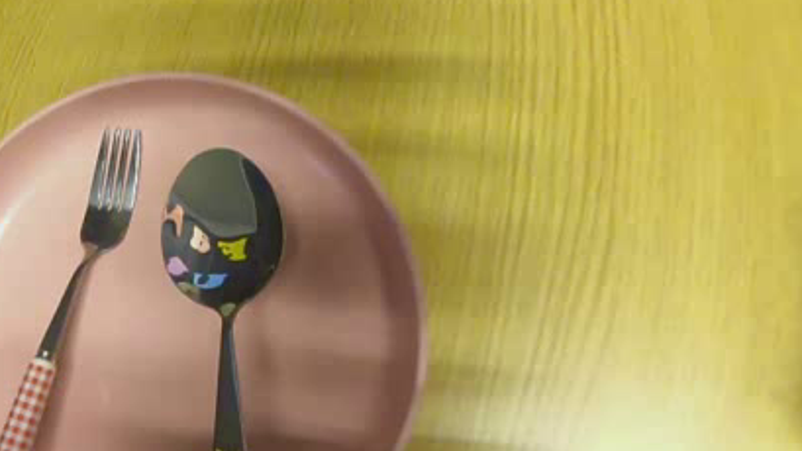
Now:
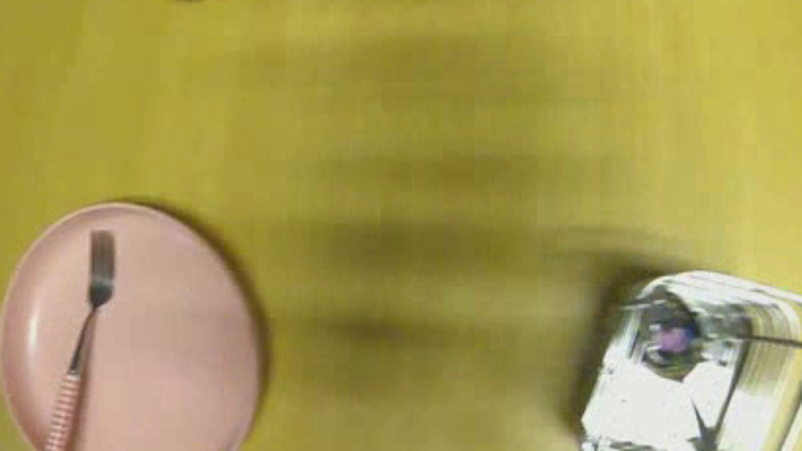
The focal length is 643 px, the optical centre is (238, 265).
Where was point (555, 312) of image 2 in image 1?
[791, 283]
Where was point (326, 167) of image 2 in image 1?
[489, 70]
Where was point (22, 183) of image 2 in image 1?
out of view
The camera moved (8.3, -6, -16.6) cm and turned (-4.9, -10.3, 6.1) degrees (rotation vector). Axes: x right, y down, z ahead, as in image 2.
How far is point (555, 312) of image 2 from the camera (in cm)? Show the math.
In image 1: (791, 283)
Lens distortion: too large to triangulate
Estimated depth ≈ 30.8 cm
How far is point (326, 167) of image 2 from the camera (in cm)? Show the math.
In image 1: (489, 70)
Lens distortion: too large to triangulate
Estimated depth ≈ 38.0 cm
